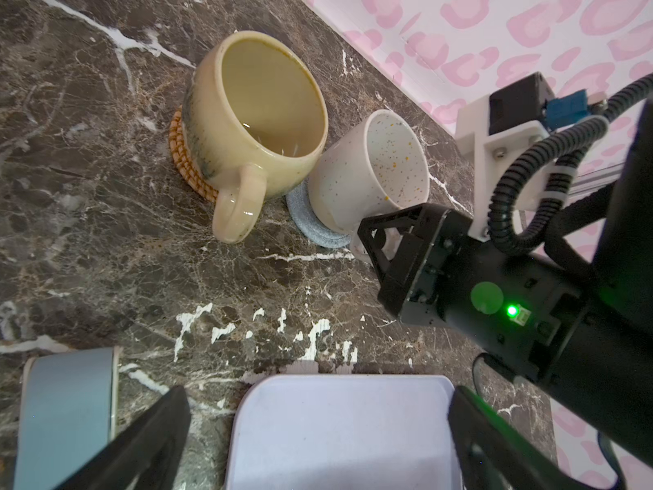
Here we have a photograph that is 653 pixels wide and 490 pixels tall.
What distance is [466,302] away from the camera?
151mm

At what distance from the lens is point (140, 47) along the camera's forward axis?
8.82 inches

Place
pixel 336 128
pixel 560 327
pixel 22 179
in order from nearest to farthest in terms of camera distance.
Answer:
pixel 560 327 → pixel 22 179 → pixel 336 128

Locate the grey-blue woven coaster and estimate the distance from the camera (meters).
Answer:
[307, 217], 0.290 meters

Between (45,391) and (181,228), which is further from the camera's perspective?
(181,228)

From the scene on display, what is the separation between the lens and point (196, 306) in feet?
0.70

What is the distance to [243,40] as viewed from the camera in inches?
6.84

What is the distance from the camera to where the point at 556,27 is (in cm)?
40.8

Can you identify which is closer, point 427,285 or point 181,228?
point 427,285

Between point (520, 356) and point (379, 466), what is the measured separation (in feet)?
0.77

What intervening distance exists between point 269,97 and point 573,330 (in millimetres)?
233

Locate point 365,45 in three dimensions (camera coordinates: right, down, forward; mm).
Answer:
(62, -302, 445)

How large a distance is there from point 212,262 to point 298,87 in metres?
0.15

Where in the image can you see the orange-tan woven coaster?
(185, 156)

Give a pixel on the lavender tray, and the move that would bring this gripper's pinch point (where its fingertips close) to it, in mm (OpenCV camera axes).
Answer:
(342,424), offset (20, 114, 178)

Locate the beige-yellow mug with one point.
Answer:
(262, 114)

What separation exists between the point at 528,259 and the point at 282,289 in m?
0.19

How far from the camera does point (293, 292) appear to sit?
0.27 m

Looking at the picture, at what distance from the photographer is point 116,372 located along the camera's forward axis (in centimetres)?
14.8

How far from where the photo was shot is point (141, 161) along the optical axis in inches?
8.24

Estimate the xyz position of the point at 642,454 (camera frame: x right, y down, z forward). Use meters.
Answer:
(0.112, 0.070, 0.102)
